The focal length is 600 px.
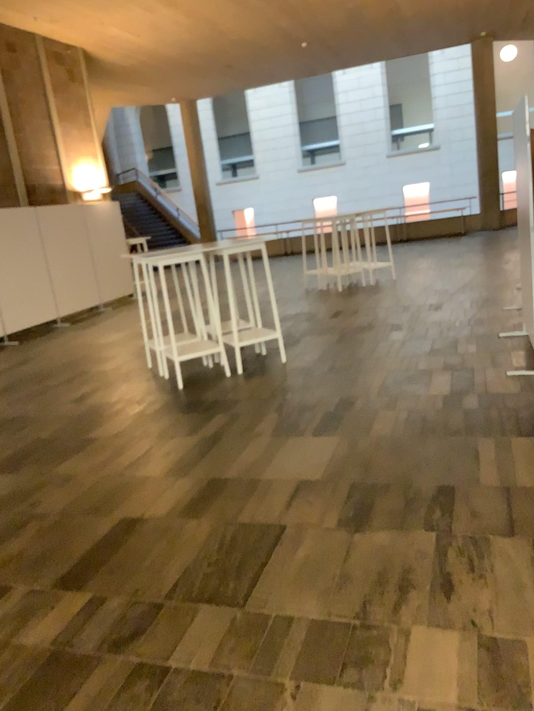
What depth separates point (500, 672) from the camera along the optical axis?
180cm

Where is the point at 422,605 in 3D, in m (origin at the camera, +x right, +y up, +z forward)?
(0.56, -0.91, 2.12)

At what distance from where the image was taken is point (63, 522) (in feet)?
10.3

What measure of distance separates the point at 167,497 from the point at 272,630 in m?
1.29

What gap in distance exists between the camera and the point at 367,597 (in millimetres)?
2205

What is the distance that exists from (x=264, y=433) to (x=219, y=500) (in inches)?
36.2

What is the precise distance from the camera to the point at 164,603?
2342mm

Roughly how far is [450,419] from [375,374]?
3.74ft

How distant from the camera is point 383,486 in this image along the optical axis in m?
3.05

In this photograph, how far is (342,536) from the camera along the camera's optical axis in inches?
104

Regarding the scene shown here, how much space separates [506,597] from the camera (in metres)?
2.12

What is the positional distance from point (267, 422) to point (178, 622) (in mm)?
2079

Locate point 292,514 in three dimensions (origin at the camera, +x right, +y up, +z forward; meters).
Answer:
(0.13, -0.81, 2.90)

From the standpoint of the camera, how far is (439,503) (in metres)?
2.81

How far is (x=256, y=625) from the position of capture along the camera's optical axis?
84.4 inches

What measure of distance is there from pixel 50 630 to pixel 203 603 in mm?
585

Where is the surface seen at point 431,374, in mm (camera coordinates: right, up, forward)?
(1287, -212, 4652)

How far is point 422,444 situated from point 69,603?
2063 mm
